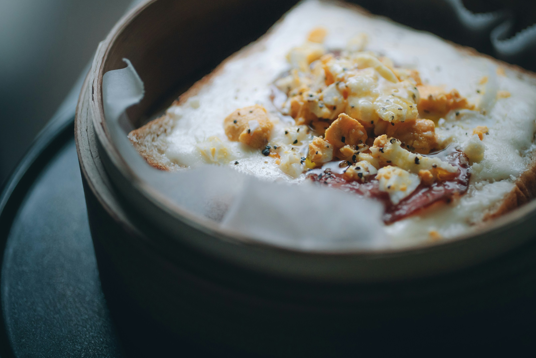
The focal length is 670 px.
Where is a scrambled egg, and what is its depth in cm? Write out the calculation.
Location: (352, 118)
Edge pixels: (228, 116), (486, 133)
Apparent span = √((486 − 228)² + (133 − 116)²) = 259 px
Real span ≈ 8.1 cm
Distance = focal length × real span / apparent span = 670 × 8.1 / 259 = 21.0 cm
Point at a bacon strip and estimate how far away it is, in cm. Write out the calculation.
Location: (412, 199)
Edge pixels: (308, 178), (466, 188)
Apparent span = √((466 − 308)² + (188 − 178)²) = 158 px
Real span ≈ 4.5 cm
Distance = focal length × real span / apparent span = 670 × 4.5 / 158 = 19.1 cm
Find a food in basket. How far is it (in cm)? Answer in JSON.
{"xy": [374, 120], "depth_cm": 20.3}
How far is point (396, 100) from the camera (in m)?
0.202
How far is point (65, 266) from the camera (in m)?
0.215
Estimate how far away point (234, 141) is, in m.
0.214
